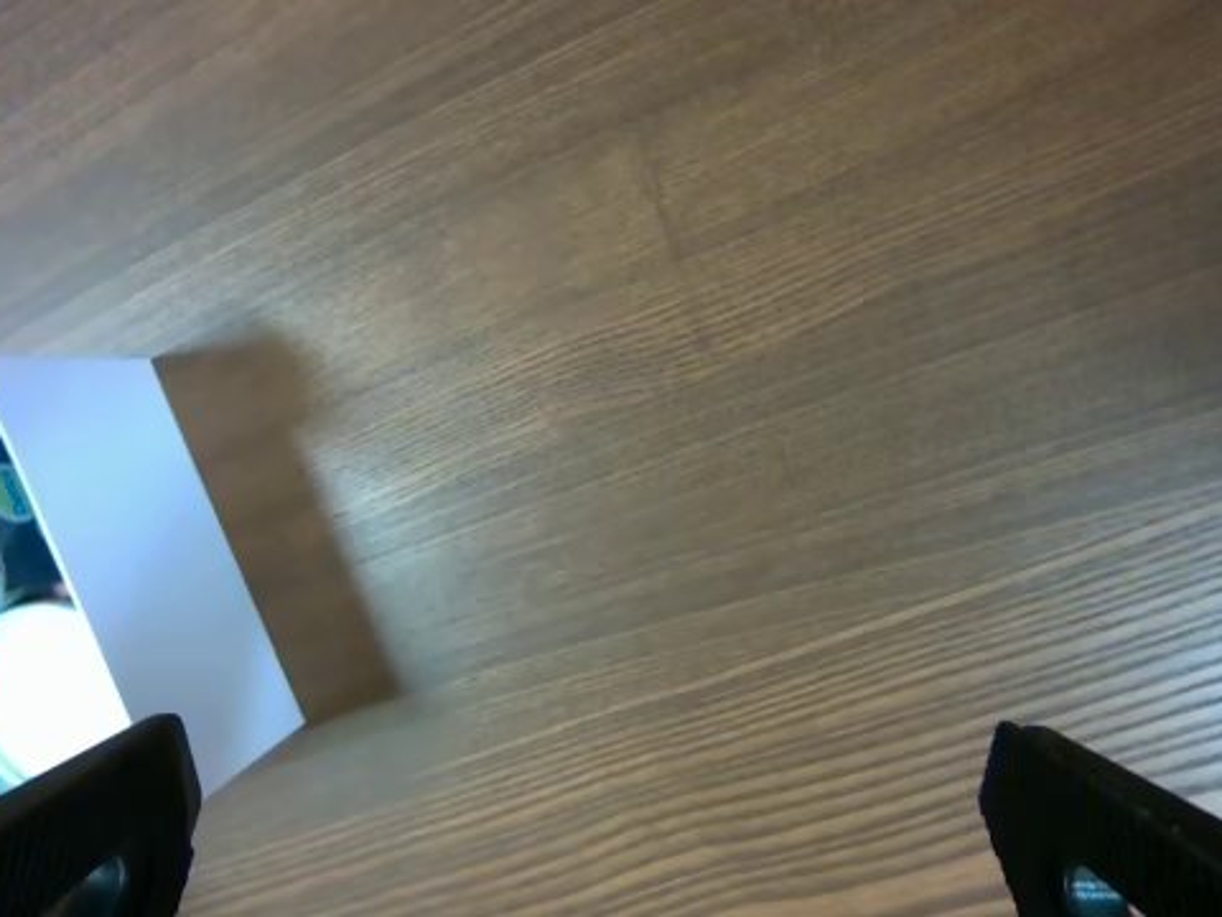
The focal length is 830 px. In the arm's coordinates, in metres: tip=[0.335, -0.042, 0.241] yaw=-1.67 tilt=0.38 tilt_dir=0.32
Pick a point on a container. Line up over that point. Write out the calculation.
Container: pixel (138, 551)
Spot straight below the gripper: (711, 488)
Offset right in the image ≈ -0.232 m
Offset up in the image ≈ -0.027 m
Image right, in the arm's axes = (cos(yaw), sin(yaw)) = (cos(-1.67), sin(-1.67)) = (-0.099, -0.995)
Image up, in the arm's axes = (-sin(yaw), cos(yaw)) = (0.995, -0.099)
Move = offset right * image right + offset up * image up = -0.232 * (-0.099, -0.995) + (-0.027) * (0.995, -0.099) = (-0.004, 0.234) m
Target = tip + move = (0.335, -0.042) + (-0.004, 0.234) = (0.331, 0.192) m
Distance to move = sqrt((-0.004)^2 + 0.234^2) = 0.234 m
Already lined up (within 0.02 m)? 0.234 >= 0.02, so no
